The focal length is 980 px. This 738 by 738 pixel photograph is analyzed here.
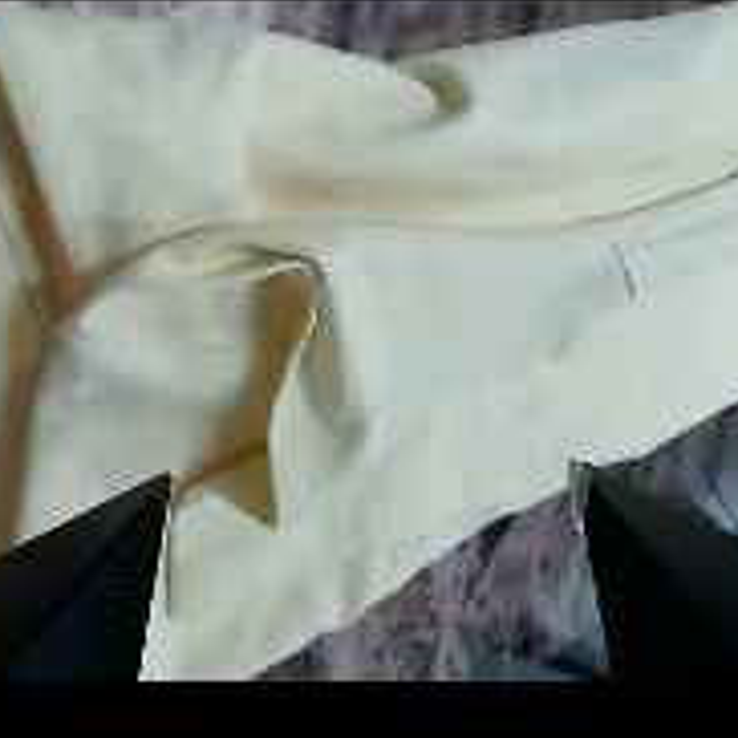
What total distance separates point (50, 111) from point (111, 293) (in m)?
0.047

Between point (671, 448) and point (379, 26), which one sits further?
point (671, 448)

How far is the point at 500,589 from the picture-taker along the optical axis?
499 millimetres

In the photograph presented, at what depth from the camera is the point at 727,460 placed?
605mm

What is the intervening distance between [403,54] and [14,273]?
16.0cm

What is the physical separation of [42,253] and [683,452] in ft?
1.382

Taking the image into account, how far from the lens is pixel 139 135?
0.248m

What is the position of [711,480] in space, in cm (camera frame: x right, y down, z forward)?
(21.1, 6.9, 60.1)

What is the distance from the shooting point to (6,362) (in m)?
0.254

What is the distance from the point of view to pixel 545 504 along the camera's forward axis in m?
0.496

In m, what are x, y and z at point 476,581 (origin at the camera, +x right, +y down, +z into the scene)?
(0.053, 0.105, 0.482)

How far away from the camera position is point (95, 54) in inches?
9.41

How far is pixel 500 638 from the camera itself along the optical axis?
513 millimetres

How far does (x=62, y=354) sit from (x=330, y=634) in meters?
0.221

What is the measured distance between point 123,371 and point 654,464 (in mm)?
373

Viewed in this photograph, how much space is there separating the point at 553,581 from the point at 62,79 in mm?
389

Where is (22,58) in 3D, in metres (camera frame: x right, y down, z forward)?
(-0.081, -0.073, 0.228)

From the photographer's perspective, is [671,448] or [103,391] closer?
[103,391]

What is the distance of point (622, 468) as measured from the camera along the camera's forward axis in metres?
0.517

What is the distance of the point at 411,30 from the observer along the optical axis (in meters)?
0.334
